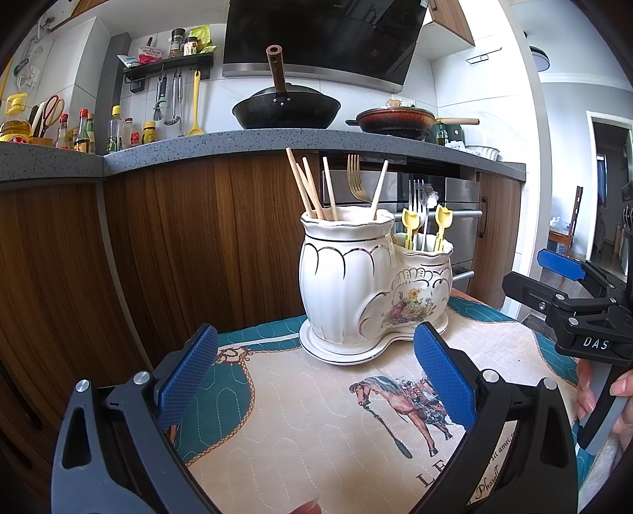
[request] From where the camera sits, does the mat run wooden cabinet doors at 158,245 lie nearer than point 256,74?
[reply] yes
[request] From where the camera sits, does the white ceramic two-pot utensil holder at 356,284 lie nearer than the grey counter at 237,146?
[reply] yes
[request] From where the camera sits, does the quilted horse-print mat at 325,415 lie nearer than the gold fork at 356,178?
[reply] yes
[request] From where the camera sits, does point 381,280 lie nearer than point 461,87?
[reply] yes
